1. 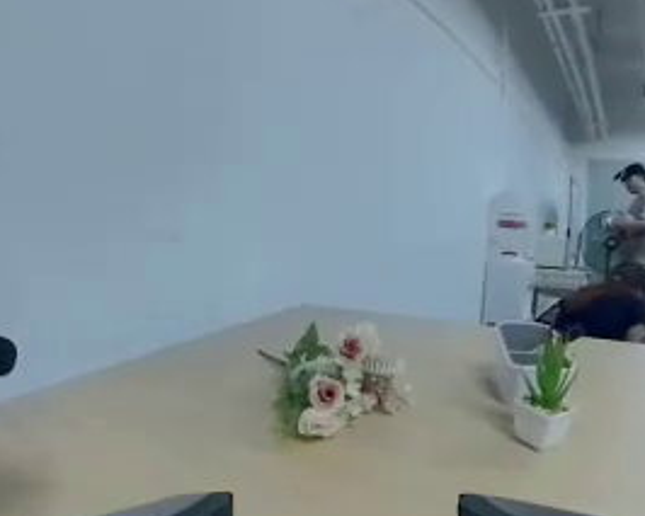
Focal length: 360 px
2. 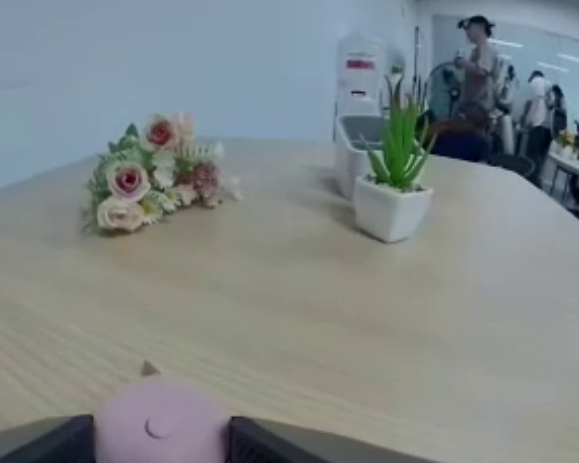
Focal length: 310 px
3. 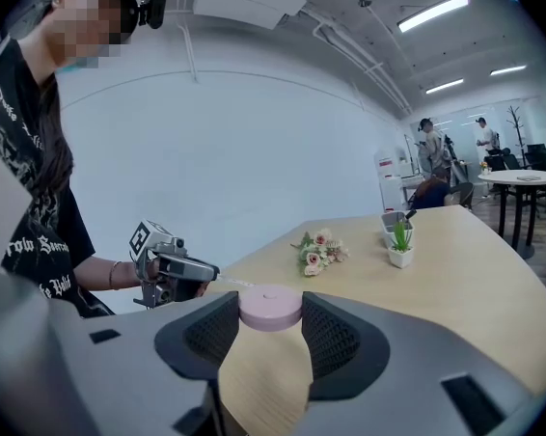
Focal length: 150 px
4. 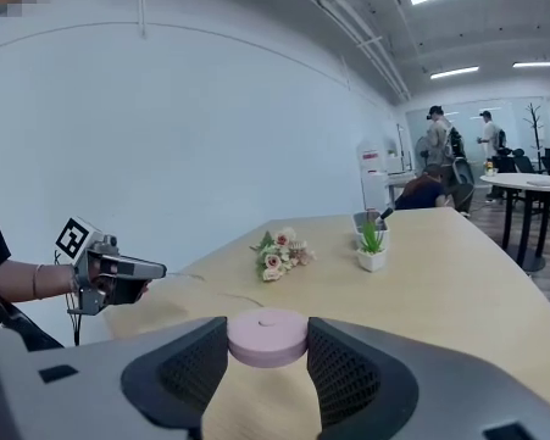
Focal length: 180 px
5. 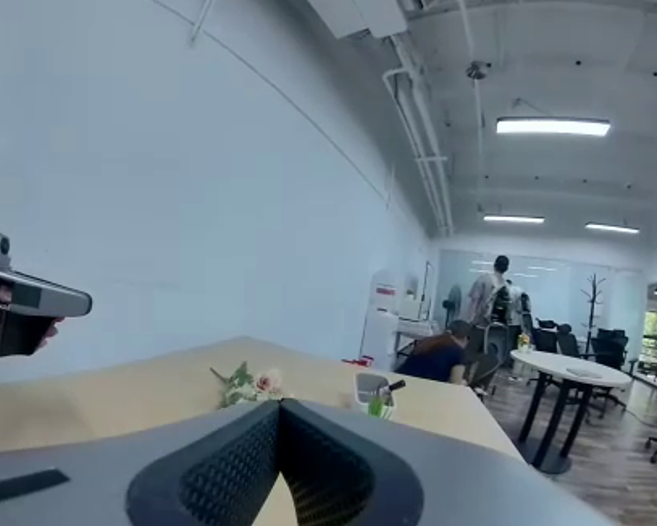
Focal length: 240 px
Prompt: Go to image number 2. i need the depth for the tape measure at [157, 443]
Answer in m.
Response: Approx. 0.080 metres

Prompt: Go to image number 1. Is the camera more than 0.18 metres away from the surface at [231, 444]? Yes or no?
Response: Yes

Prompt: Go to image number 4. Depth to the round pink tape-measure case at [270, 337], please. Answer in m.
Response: Approx. 0.101 metres

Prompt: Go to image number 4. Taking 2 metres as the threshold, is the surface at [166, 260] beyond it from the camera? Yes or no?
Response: No

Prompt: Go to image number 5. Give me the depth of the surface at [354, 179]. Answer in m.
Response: Approx. 2.270 metres

